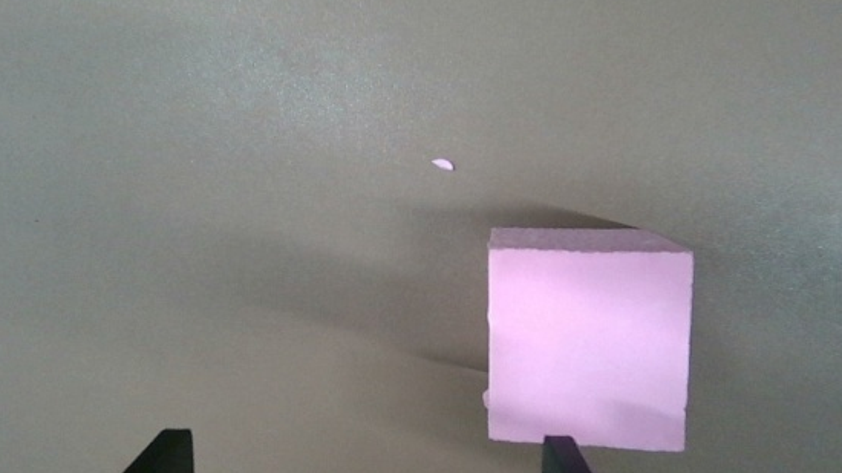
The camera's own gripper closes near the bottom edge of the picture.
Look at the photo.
Operator: The pink block located at (x=588, y=340), relative to the gripper: left side or right side?
Robot: Right.
Operator: Do the fingers need to come up or go down in the wrist cam's view to aim at the pink block located at (x=588, y=340)?
Robot: Up.
Operator: What's the forward offset of the pink block located at (x=588, y=340) from the fingertips along the tool axis? In inches, please.
Robot: 0.7 inches.
